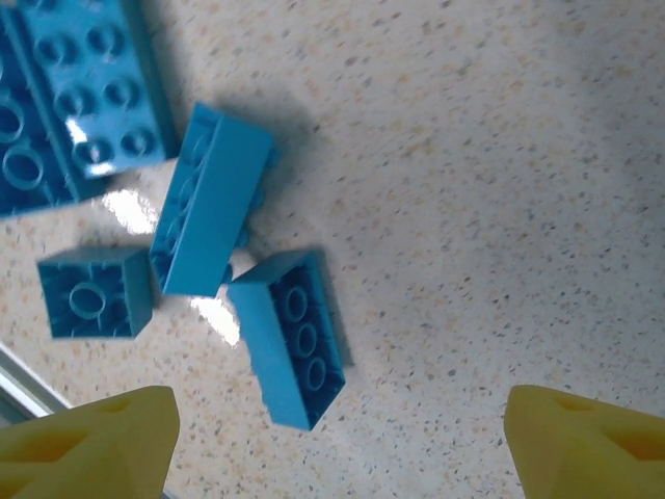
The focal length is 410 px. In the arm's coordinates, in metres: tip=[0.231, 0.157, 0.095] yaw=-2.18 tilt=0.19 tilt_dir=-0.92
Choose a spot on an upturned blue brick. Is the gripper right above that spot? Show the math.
Upturned blue brick: pixel (291, 338)
Spot straight below the gripper: (327, 278)
Gap right in the image ≈ -0.015 m
Gap up in the image ≈ -0.014 m
Image right, in the arm's axes = (cos(yaw), sin(yaw)) = (cos(-2.18), sin(-2.18)) = (-0.572, -0.820)
Image up, in the arm's axes = (-sin(yaw), cos(yaw)) = (0.820, -0.572)
Move = gap right * image right + gap up * image up = -0.015 * (-0.572, -0.820) + (-0.014) * (0.820, -0.572) = (-0.003, 0.020) m
Target = tip + move = (0.231, 0.157) + (-0.003, 0.020) = (0.228, 0.177) m
Length of the move = sqrt((-0.003)^2 + 0.020^2) = 0.02022 m
Lined up (within 0.02 m)? 0.02022 >= 0.02, so no
